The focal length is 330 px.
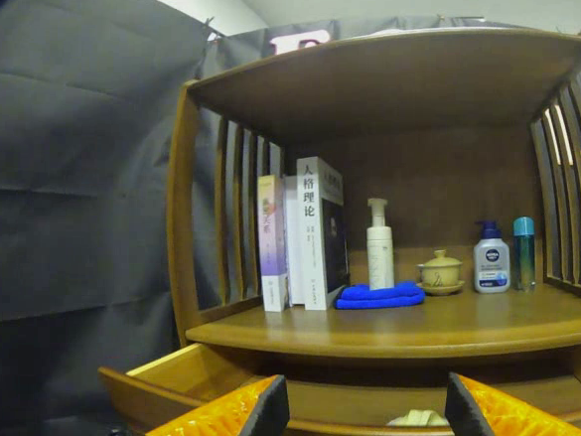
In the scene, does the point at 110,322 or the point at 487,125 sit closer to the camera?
the point at 487,125

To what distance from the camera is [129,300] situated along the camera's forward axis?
85.6cm

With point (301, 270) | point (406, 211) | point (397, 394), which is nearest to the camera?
point (397, 394)

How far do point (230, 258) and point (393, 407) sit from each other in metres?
0.353

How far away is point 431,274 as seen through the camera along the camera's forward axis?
0.497m

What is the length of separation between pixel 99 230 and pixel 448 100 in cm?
93.8

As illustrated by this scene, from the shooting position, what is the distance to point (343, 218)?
62.4 centimetres

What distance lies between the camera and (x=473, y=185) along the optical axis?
1.850 ft

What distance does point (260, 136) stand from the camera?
628 mm

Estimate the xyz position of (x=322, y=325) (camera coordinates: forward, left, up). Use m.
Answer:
(0.378, -0.035, -0.150)

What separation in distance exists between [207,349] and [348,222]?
1.319 ft

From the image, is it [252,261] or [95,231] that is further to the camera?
[95,231]

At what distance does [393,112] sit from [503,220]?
0.318 m

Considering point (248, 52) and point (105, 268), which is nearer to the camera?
point (105, 268)

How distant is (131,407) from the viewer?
21.4 centimetres

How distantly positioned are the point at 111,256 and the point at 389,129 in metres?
0.831

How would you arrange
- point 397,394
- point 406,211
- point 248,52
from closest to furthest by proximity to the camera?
point 397,394 → point 406,211 → point 248,52

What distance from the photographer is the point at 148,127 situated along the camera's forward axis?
1.059m

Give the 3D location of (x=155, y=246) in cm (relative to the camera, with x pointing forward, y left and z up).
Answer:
(96.2, 43.1, -8.9)

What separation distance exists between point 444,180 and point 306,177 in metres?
0.287

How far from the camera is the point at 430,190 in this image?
0.599m

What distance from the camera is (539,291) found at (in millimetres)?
402

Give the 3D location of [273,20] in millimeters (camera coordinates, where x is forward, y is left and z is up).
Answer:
(2025, 253, 1703)
